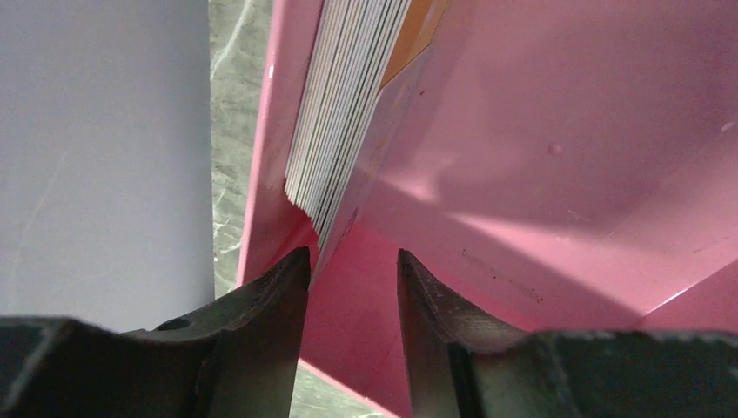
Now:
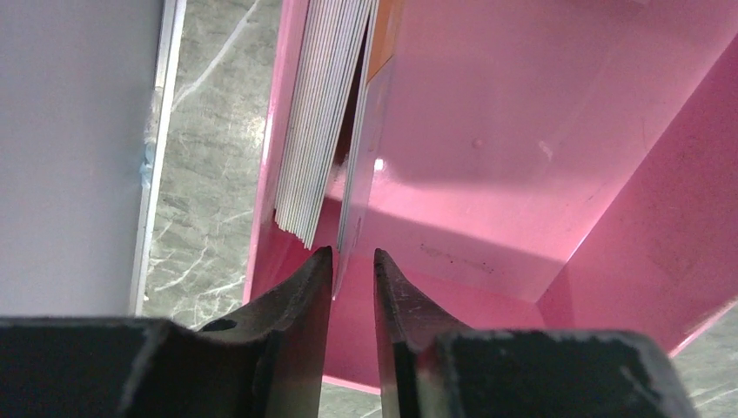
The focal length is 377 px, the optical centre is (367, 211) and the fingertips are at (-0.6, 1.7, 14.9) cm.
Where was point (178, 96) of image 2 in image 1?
[214, 63]
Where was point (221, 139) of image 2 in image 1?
[254, 106]
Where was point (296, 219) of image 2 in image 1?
[307, 194]
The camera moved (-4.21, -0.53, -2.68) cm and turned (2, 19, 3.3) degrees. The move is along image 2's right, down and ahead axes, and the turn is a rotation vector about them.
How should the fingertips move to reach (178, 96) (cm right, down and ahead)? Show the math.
In image 1: (214, 63)
Lens distortion: small
Without the rotation = (214, 63) rotated by (-2, -19, -3.3) degrees = (31, 61)
Parallax in x = 31 − 178 = -147 px
Pixels from centre = 31 − 367 = -336 px
Depth = (focal length × move right − pixels from centre × move ahead) ÷ parallax = (377 × (-4.21) − (-336) × (-2.68)) ÷ (-147) = (-1587.17 − 900.48) ÷ (-147) = -2487.65 ÷ (-147) = 16.9 cm
Right of the camera = (x − centre x) × depth ÷ focal length = (178 − 367) × 16.9 ÷ 377 = -8.5 cm
Down from the camera = (y − centre y) × depth ÷ focal length = (96 − 211) × 16.9 ÷ 377 = -5.2 cm
From the fingertips = (right, down, depth) − fingertips = (-8.5, -5.2, 16.9) − (-0.6, 1.7, 14.9) = (-7.9, -6.9, 2.0) cm
Between the fingers? no
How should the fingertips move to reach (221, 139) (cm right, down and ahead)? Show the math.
In image 1: (254, 106)
Lens distortion: small
Without the rotation = (254, 106) rotated by (-2, -19, -3.3) degrees = (91, 114)
Parallax in x = 91 − 221 = -130 px
Pixels from centre = 91 − 367 = -276 px
Depth = (focal length × move right − pixels from centre × move ahead) ÷ parallax = (377 × (-4.21) − (-276) × (-2.68)) ÷ (-130) = (-1587.17 − 739.68) ÷ (-130) = -2326.85 ÷ (-130) = 17.9 cm
Right of the camera = (x − centre x) × depth ÷ focal length = (221 − 367) × 17.9 ÷ 377 = -6.9 cm
Down from the camera = (y − centre y) × depth ÷ focal length = (139 − 211) × 17.9 ÷ 377 = -3.4 cm
From the fingertips = (right, down, depth) − fingertips = (-6.9, -3.4, 17.9) − (-0.6, 1.7, 14.9) = (-6.3, -5.1, 3.0) cm
Between the fingers? no
